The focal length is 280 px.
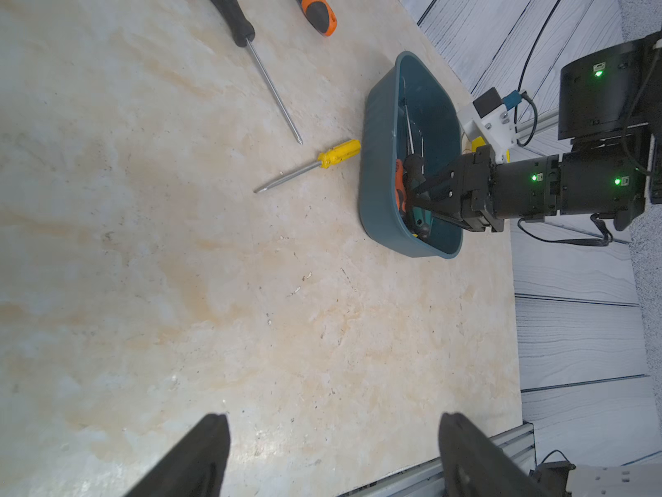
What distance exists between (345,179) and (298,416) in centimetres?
25.4

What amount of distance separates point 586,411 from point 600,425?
29 millimetres

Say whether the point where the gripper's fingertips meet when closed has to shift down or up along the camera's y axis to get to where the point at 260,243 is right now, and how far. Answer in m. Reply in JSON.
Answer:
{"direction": "up", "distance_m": 0.058}

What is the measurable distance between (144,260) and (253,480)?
0.189m

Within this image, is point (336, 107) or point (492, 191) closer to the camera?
point (492, 191)

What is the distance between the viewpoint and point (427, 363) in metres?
0.412

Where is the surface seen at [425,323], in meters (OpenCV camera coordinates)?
(0.145, 0.108, 0.424)

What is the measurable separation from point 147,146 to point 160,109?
33 mm

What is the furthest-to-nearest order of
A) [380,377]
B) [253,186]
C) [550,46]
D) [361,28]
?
1. [550,46]
2. [361,28]
3. [380,377]
4. [253,186]

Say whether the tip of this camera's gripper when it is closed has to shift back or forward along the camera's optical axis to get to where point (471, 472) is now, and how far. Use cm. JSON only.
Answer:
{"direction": "back", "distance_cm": 2.2}

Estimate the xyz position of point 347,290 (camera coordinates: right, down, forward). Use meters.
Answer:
(0.020, 0.048, 0.327)

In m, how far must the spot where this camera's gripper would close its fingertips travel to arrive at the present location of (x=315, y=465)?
0.224

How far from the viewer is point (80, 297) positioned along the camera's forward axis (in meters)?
0.173

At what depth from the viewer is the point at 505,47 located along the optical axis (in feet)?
2.058

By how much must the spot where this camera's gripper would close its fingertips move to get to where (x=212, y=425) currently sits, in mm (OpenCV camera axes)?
(-34, -5, -12)

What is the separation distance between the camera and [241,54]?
281 mm

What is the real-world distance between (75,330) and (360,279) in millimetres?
264

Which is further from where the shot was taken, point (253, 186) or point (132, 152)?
point (253, 186)

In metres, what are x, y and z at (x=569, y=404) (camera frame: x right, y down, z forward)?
(0.540, 0.329, 0.624)

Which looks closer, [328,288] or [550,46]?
[328,288]

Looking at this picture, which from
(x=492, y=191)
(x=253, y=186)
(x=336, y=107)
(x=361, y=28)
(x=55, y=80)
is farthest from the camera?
(x=361, y=28)

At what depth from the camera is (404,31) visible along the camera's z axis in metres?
0.513

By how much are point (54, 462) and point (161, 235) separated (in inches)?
5.53

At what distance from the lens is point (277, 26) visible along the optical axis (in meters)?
0.319

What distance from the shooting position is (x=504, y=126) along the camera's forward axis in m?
0.315

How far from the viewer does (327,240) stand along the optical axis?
1.045 ft

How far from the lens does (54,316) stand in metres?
0.163
